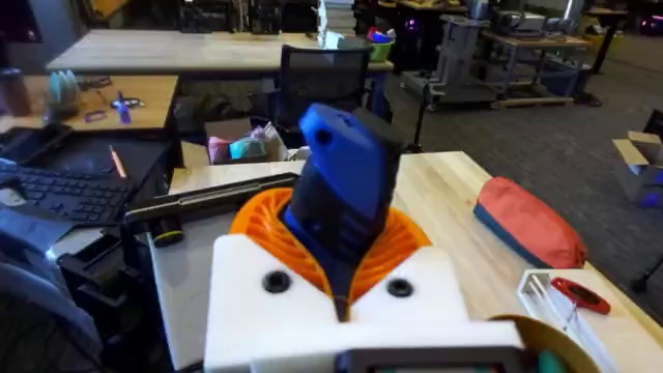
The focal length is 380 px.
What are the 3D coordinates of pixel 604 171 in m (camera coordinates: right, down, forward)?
(2.210, -0.079, 3.110)

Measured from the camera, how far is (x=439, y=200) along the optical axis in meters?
0.849

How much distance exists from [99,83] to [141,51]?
525 millimetres

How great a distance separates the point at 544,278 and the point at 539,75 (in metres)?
4.544

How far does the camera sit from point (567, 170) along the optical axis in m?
3.066

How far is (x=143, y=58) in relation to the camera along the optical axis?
1.932 m

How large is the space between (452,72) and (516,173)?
5.144ft

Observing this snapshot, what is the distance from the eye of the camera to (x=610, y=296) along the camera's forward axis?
0.562 m

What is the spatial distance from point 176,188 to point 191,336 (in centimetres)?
60.5

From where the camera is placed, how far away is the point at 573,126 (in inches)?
153.48

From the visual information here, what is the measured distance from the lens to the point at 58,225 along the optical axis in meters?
0.397

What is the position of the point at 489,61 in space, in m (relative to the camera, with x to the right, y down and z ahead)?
(1.758, -1.369, 4.332)

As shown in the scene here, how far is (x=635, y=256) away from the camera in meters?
2.216

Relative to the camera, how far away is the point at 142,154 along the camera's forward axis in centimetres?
87.0

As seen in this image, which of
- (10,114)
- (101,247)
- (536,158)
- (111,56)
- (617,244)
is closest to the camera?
(101,247)

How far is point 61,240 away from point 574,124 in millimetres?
4573

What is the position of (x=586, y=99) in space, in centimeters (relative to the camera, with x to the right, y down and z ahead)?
(306.3, -99.1, 461.3)

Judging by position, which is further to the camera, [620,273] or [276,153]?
[620,273]

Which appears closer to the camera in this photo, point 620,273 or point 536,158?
point 620,273

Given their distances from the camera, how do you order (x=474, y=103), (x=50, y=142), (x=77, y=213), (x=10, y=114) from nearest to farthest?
(x=77, y=213), (x=50, y=142), (x=10, y=114), (x=474, y=103)

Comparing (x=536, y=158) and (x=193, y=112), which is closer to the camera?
(x=193, y=112)

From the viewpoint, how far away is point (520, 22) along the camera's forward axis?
156.18 inches

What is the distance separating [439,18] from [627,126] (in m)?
2.299
